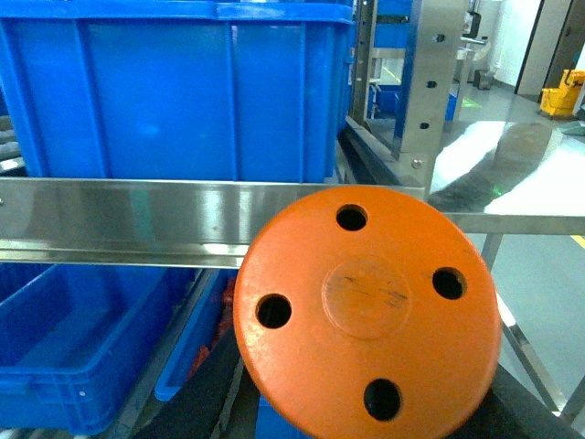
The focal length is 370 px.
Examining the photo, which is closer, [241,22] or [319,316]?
[319,316]

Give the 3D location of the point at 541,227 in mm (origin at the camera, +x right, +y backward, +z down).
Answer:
(409, -616, -1)

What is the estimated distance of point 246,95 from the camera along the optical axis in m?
0.32

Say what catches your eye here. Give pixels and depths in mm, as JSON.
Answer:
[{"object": "orange cap", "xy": [366, 306], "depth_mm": 65}]

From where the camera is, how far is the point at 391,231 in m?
0.07

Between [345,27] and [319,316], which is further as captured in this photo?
[345,27]

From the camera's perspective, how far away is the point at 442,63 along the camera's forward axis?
436mm

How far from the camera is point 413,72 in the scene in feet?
1.46

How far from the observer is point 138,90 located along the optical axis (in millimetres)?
320

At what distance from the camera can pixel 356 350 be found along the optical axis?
64 millimetres

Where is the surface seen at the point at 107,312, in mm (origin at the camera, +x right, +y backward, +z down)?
(-563, -1079, 249)

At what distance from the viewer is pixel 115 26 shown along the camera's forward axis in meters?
0.30

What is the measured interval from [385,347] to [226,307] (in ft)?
3.13

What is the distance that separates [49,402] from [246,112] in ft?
2.22

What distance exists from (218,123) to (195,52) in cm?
6.0

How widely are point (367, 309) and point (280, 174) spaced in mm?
302

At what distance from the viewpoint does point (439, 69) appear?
43.9cm

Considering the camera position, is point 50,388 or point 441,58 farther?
point 50,388
